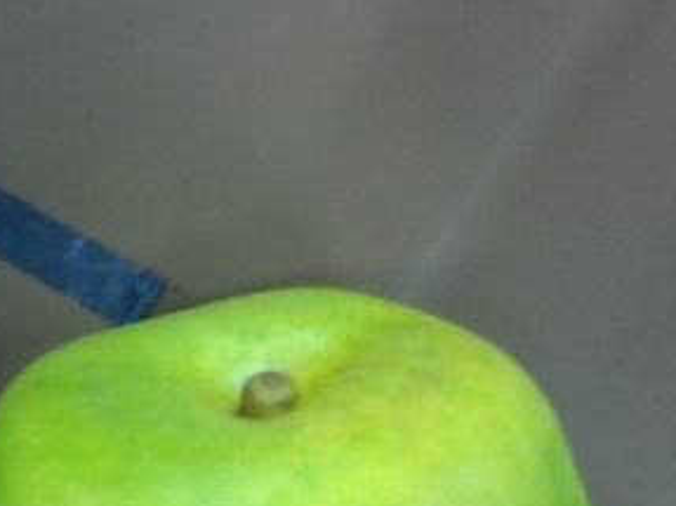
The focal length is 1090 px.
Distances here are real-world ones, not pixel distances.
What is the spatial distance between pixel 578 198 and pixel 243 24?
0.206ft

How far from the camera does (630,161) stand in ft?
0.615

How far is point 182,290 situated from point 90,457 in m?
0.048

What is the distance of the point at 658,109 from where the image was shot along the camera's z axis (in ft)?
0.613

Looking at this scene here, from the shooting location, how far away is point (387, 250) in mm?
181

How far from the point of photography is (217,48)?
168 millimetres

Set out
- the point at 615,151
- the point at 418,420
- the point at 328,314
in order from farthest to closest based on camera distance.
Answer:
the point at 615,151
the point at 328,314
the point at 418,420

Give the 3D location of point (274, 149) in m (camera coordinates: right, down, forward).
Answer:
(-0.010, -0.016, 0.173)

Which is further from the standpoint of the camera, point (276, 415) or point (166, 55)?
point (166, 55)

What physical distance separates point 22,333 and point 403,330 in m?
0.061

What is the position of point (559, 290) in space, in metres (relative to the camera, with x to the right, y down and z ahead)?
(0.037, 0.006, 0.189)

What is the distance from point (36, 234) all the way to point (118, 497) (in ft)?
0.185

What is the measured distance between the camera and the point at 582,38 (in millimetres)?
182

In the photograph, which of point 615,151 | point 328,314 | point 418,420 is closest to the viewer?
point 418,420

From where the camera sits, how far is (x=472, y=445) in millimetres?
137

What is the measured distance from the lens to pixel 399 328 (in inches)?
6.21

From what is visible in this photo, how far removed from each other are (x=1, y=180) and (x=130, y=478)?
0.060 metres

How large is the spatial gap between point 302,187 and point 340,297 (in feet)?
0.066

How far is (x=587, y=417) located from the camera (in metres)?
0.195

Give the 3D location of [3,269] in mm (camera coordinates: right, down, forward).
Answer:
(-52, 3, 167)

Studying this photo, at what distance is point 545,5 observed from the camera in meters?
0.179
